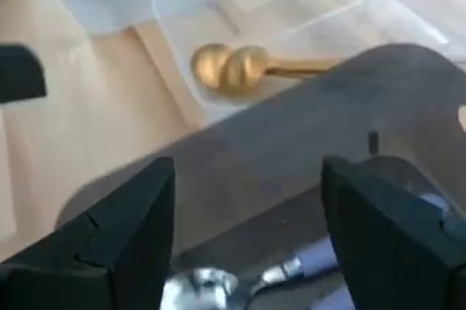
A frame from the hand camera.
With the gripper held still, toward which side of the image should the bluish handle at column 315, row 256 be moved to come in line with it?
Answer: left
When the silver spoon at column 208, row 295 is moved to the bluish handle at column 315, row 256, does it go right or left in the photo?
Answer: right
Quick question: up or down in the image to get the gripper away from the bluish handle at column 315, row 256?
Answer: up
As seen in this image, should the gripper go down or up to line up with the silver spoon at column 208, row 295?
Answer: down
